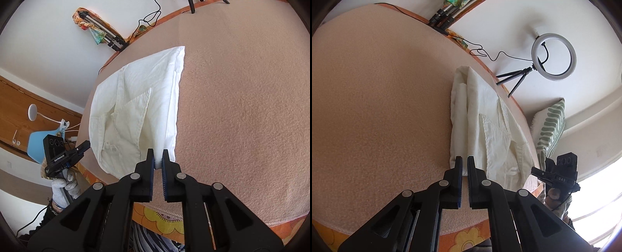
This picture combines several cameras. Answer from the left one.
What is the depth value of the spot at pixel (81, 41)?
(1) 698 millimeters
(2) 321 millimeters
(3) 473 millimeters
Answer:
(3)
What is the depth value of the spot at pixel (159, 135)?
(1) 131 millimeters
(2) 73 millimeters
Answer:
(1)
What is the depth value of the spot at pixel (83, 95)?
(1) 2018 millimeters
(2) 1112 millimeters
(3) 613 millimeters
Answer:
(2)
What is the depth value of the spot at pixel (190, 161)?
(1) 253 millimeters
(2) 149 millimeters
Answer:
(2)
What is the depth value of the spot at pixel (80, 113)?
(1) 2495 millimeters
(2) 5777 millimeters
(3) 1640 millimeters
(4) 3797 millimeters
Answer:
(3)
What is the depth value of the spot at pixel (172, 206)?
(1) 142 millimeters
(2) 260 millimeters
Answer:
(1)
